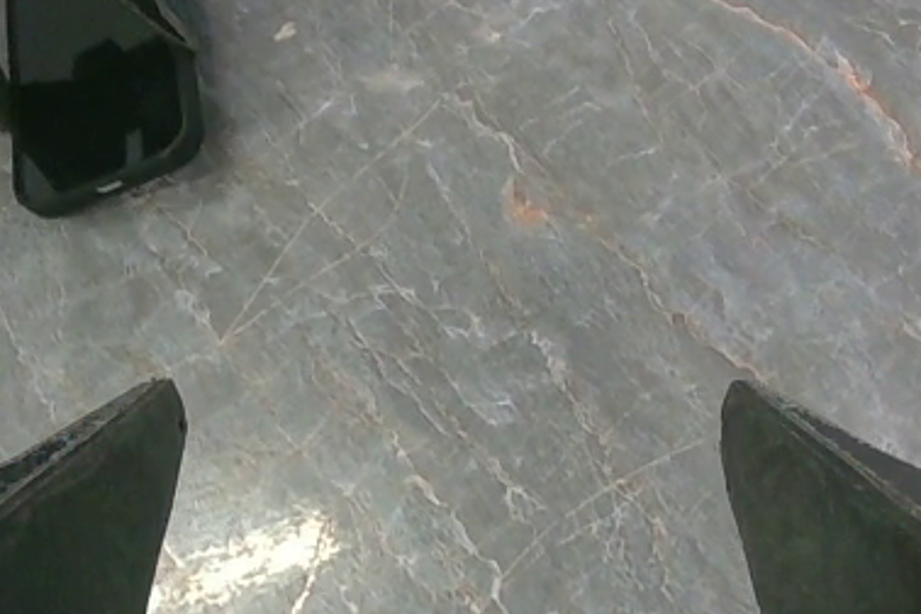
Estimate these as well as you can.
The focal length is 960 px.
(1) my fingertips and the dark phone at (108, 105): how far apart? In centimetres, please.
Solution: 25.7 centimetres
